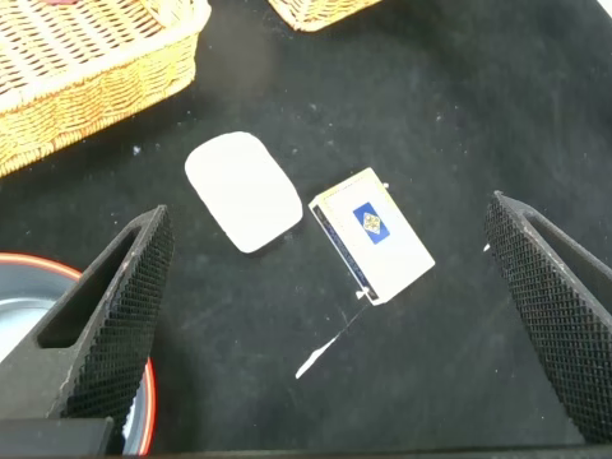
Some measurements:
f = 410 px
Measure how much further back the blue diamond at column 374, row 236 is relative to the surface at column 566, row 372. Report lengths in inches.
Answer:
approx. 9.3 inches
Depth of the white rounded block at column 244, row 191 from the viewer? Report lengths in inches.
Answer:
approx. 11.7 inches
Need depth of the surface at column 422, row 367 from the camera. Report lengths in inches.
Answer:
approx. 12.6 inches
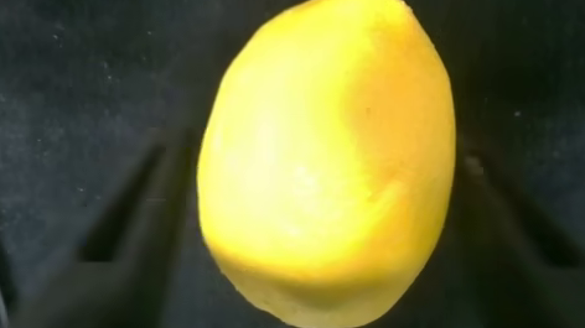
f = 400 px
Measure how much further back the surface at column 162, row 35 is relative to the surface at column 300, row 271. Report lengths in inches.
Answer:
approx. 1.2 inches
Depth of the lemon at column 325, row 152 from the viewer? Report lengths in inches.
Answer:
approx. 3.0 inches
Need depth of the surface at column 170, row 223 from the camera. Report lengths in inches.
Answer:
approx. 3.8 inches
